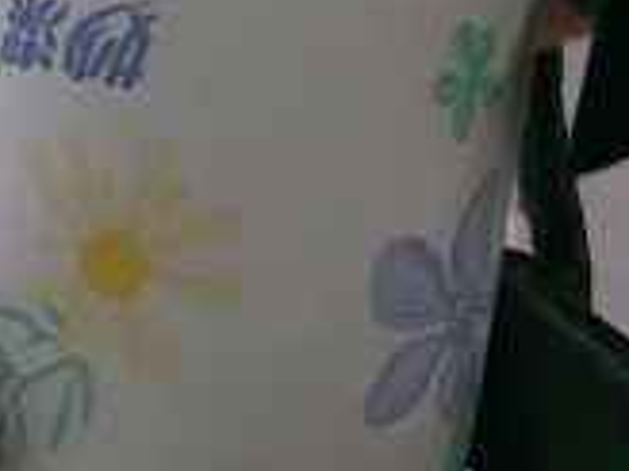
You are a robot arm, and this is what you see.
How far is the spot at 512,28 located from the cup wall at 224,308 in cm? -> 3.5cm.
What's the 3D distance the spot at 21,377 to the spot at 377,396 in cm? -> 3.4cm.
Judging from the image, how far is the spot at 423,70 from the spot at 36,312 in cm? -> 4.0cm.
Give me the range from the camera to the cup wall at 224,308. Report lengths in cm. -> 7.3cm.
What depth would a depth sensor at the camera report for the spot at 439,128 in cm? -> 7.5cm.
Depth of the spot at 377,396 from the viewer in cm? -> 7.9cm.
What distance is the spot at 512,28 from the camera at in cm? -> 7.8cm.
